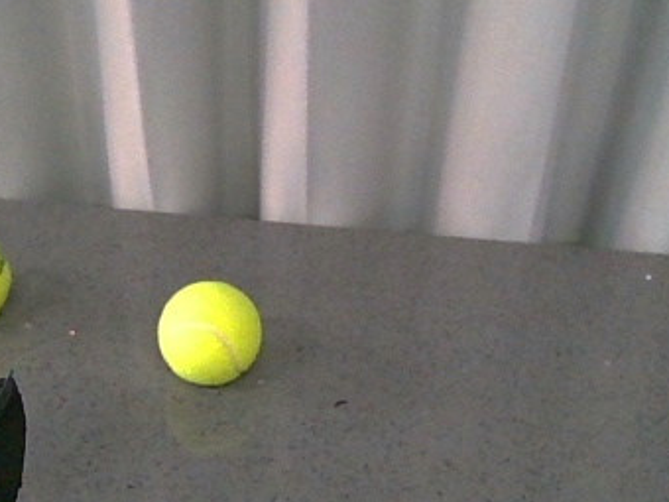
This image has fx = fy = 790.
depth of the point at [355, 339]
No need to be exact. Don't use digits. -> fifty-eight centimetres
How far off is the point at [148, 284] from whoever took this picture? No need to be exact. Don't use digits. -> sixty-two centimetres
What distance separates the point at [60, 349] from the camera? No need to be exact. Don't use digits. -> fifty-four centimetres
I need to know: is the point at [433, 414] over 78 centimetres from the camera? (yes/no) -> no
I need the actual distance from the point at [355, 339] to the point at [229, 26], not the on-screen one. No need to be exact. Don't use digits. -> twenty-eight centimetres
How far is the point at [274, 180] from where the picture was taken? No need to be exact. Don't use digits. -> seventy-one centimetres
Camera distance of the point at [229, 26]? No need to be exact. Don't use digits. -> sixty-five centimetres
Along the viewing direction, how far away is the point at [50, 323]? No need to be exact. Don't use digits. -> fifty-seven centimetres
